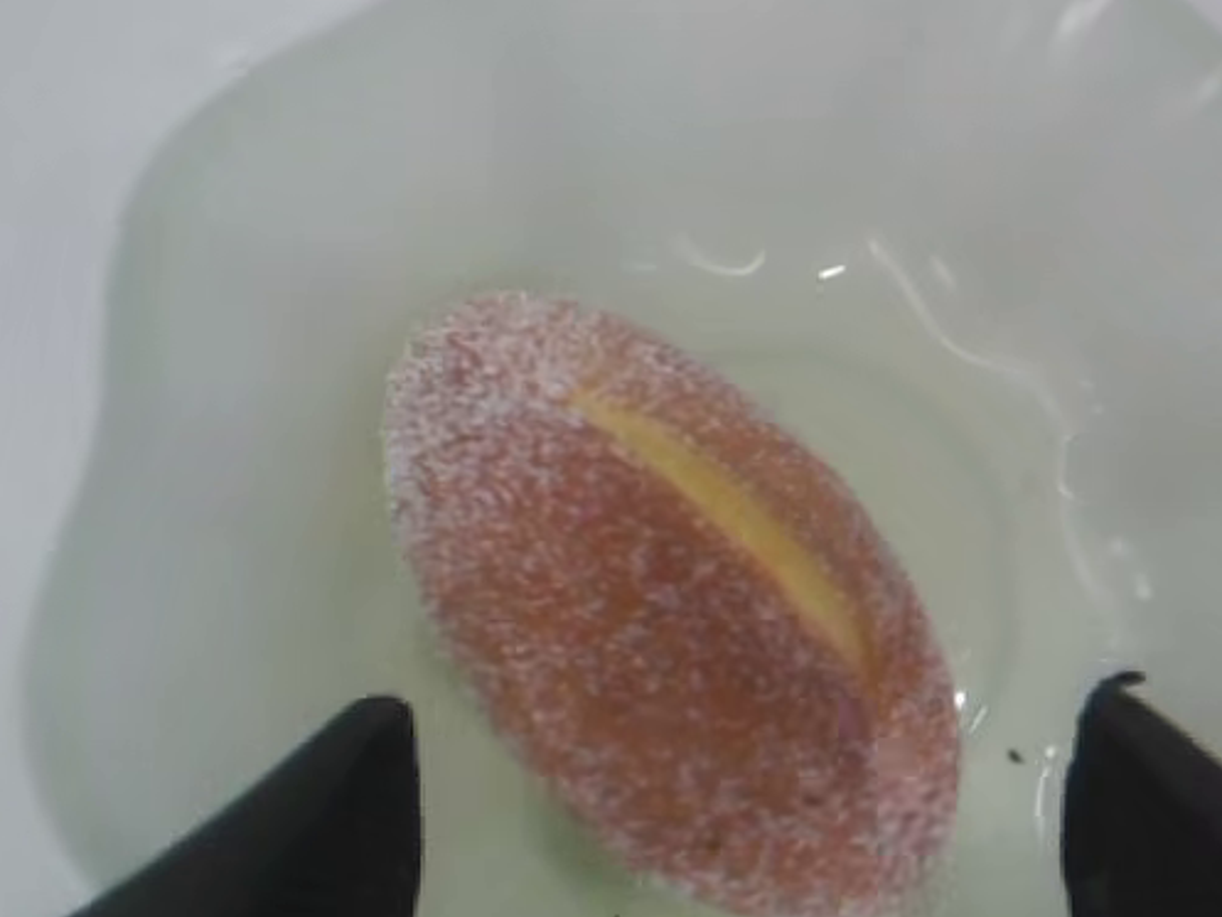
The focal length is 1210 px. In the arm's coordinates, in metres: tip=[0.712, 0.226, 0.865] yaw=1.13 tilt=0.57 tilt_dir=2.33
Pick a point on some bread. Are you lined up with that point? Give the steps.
Bread: pixel (672, 601)
Going straight down, the gripper lands at: (657, 745)
Gap right in the picture ≈ 0.001 m
Gap up in the picture ≈ 0.019 m
Picture right, in the arm's axes = (cos(yaw), sin(yaw)) = (cos(1.13), sin(1.13)) = (0.427, 0.904)
Picture up, in the arm's axes = (-sin(yaw), cos(yaw)) = (-0.904, 0.427)
Move = gap right × picture right + gap up × picture up = 0.001 × (0.427, 0.904) + 0.019 × (-0.904, 0.427) = (-0.017, 0.009) m
Target = tip + move = (0.712, 0.226) + (-0.017, 0.009) = (0.695, 0.235) m
Distance to move = √((-0.017)² + 0.009²) = 0.019 m
Lined up (within 0.02 m)? 0.019 < 0.02, so yes
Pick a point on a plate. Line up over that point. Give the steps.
Plate: pixel (1215, 406)
Going straight down, the gripper lands at: (657, 745)
Gap right in the picture ≈ 0.105 m
Gap up in the picture ≈ 0.058 m
Picture right, in the arm's axes = (cos(yaw), sin(yaw)) = (cos(1.13), sin(1.13)) = (0.427, 0.904)
Picture up, in the arm's axes = (-sin(yaw), cos(yaw)) = (-0.904, 0.427)
Move = gap right × picture right + gap up × picture up = 0.105 × (0.427, 0.904) + 0.058 × (-0.904, 0.427) = (-0.008, 0.120) m
Target = tip + move = (0.712, 0.226) + (-0.008, 0.120) = (0.704, 0.346) m
Distance to move = √((-0.008)² + 0.120²) = 0.120 m
Lined up before the move (within 0.02 m)? 0.120 ≥ 0.02, so no
